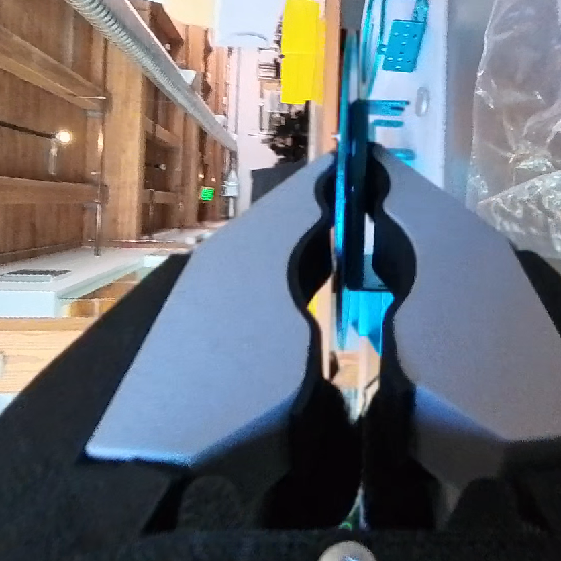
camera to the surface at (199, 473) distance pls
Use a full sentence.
The distance between the lens and the surface at (199, 473) is 2.7 inches.

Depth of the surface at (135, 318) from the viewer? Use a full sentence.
The surface at (135, 318) is at a depth of 3.5 inches.

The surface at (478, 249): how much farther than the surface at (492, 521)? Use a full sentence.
The depth gap between the surface at (492, 521) and the farther surface at (478, 249) is 1.3 inches.

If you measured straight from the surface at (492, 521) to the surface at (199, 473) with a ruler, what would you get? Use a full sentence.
The distance separating the surface at (492, 521) and the surface at (199, 473) is roughly 1.3 inches.

